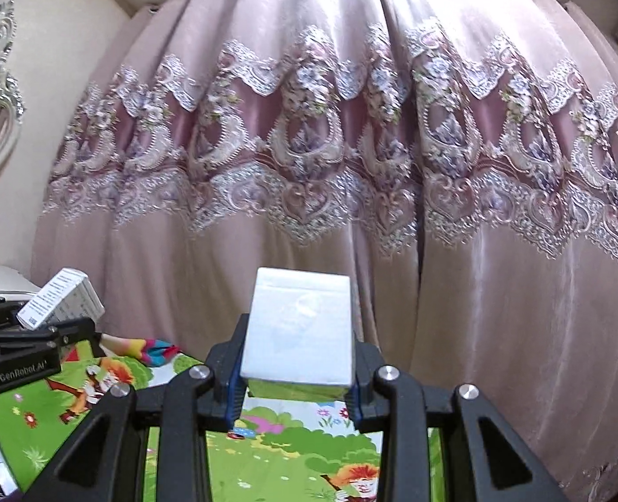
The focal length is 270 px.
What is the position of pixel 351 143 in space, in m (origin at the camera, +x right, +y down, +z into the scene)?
(0.114, -0.285, 0.679)

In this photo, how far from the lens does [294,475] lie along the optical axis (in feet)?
1.205

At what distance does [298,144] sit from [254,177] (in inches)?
5.79

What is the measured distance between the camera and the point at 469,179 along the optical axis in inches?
19.44

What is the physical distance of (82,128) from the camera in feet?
2.421

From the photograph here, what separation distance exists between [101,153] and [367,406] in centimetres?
102.1

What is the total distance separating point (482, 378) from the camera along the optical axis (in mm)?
501

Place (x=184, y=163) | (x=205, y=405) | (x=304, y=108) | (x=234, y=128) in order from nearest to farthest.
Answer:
(x=205, y=405)
(x=304, y=108)
(x=234, y=128)
(x=184, y=163)

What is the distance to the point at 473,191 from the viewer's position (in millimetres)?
499

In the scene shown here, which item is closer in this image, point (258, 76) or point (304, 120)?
point (304, 120)

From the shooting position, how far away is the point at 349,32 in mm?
650

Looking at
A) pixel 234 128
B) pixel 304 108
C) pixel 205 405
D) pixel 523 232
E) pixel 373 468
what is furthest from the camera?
pixel 234 128

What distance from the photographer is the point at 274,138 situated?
26.47 inches

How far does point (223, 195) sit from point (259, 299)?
0.623 m

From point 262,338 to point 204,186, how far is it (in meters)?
0.658

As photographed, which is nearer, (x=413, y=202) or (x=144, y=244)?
(x=413, y=202)

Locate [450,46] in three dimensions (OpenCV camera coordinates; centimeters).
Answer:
(39.5, -55.3, 51.2)

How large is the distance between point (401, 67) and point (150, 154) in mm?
771

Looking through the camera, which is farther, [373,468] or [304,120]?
[304,120]

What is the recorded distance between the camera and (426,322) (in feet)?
1.804

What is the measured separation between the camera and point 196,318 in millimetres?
705

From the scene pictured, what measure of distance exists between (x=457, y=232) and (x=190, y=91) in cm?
91.5

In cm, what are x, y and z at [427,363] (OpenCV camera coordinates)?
(27.6, 25.7, 55.0)
